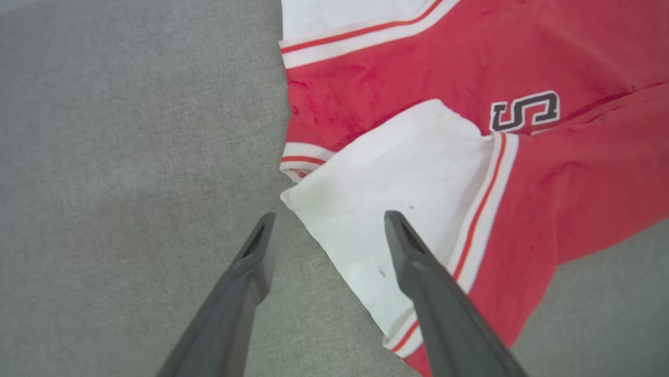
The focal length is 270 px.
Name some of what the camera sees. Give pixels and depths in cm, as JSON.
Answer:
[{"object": "white sleeve", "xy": [400, 187], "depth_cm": 17.4}]

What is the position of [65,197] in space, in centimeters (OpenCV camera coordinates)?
(-19.2, 0.7, 18.1)

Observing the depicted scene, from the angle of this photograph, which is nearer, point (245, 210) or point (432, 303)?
point (432, 303)

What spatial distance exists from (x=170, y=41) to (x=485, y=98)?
0.246 m

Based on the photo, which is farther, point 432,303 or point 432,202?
point 432,202

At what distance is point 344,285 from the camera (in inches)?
7.15

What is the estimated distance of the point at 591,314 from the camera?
0.197 meters

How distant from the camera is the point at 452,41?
7.56 inches

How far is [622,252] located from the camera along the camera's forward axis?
0.653 feet

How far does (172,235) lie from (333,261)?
111 mm

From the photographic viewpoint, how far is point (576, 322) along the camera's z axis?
0.196 metres

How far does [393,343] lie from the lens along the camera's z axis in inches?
6.88

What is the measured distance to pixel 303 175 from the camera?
0.183 m

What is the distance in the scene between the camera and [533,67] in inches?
7.74

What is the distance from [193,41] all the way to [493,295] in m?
0.283

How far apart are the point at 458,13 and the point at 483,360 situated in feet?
0.749

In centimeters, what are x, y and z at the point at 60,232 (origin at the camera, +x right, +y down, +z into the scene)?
(-19.2, 3.1, 17.8)
